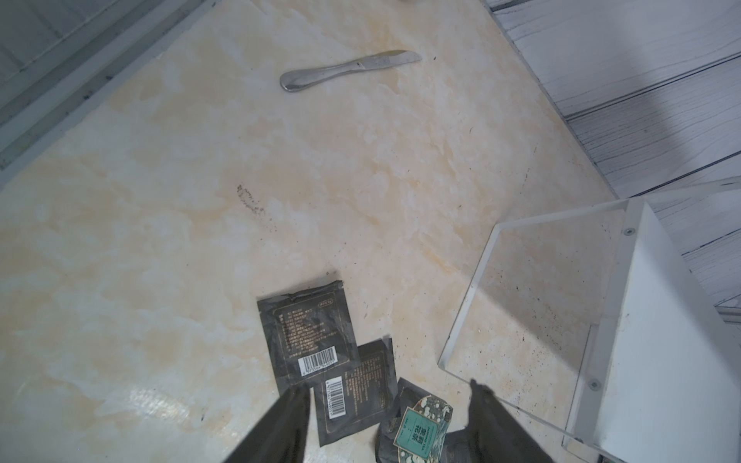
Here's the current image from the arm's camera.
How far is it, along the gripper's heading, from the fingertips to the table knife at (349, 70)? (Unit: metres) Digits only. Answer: 0.279
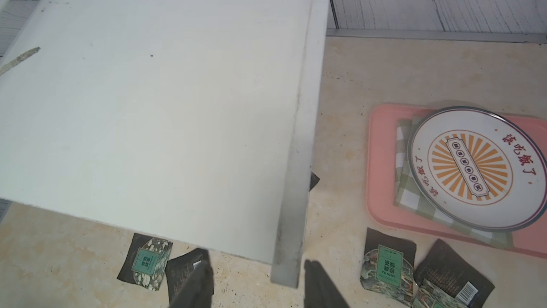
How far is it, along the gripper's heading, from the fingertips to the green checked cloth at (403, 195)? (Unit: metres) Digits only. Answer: 0.257
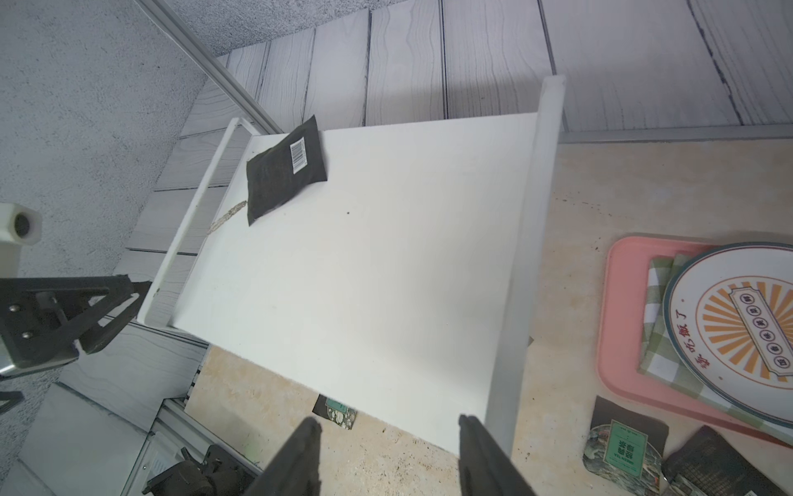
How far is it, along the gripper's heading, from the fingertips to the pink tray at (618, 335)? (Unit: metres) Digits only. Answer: 0.247
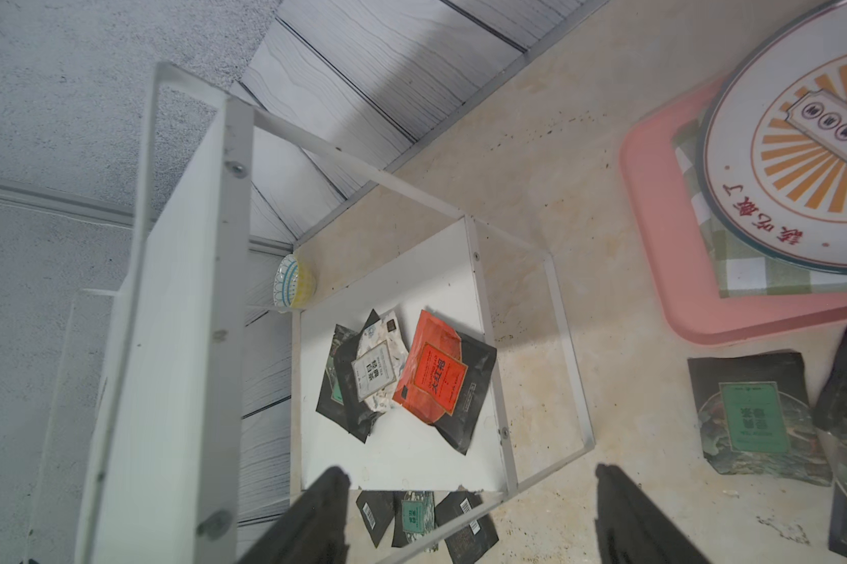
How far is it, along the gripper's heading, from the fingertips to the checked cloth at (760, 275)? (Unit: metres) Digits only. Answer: 0.183
